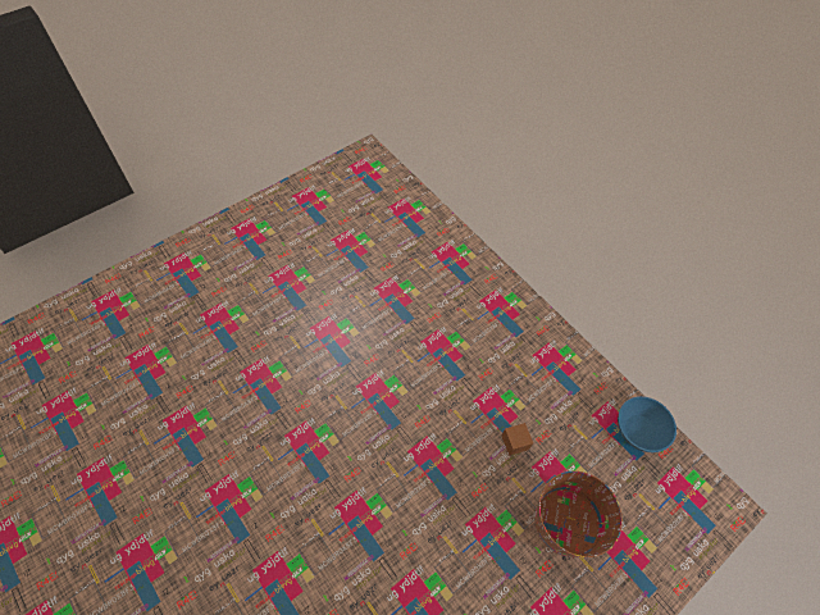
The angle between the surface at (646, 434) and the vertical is 89 degrees.
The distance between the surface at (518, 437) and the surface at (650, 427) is 26 cm.
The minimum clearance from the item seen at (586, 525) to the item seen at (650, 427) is 12 cm.
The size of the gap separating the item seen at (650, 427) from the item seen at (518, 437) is 16 cm.
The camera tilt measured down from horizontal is 59 degrees.
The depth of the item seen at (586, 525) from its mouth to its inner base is 8 cm.
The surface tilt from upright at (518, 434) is 90 degrees.
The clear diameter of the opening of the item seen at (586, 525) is 12 cm.
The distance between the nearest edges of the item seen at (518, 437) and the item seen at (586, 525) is 7 cm.
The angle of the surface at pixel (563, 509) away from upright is 90 degrees.
